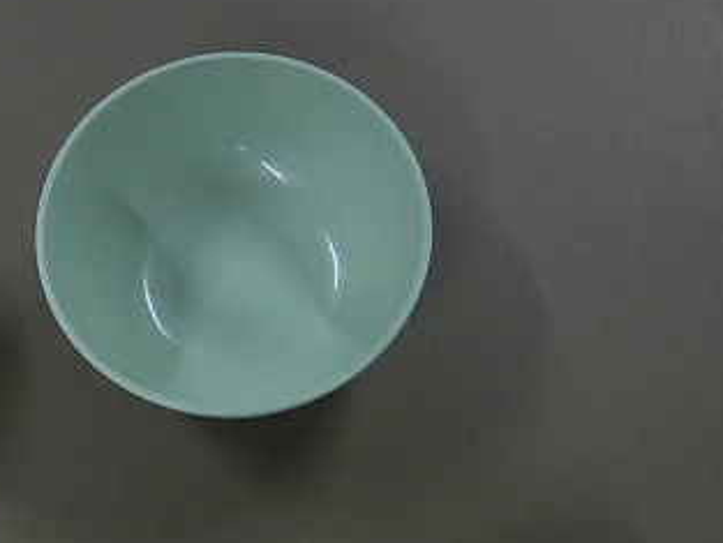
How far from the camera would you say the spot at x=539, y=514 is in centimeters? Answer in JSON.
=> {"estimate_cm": 35.3}
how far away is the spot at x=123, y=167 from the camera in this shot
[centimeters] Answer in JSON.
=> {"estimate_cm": 36.3}
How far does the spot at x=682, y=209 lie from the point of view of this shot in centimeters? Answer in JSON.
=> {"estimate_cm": 40.0}
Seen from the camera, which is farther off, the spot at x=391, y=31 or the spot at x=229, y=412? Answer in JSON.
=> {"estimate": "spot at x=391, y=31"}
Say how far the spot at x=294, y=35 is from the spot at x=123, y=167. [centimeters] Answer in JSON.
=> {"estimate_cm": 9.2}
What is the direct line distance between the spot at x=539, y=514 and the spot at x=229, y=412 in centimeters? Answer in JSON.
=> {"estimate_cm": 10.7}
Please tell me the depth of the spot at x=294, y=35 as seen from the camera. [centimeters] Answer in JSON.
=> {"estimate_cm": 41.3}
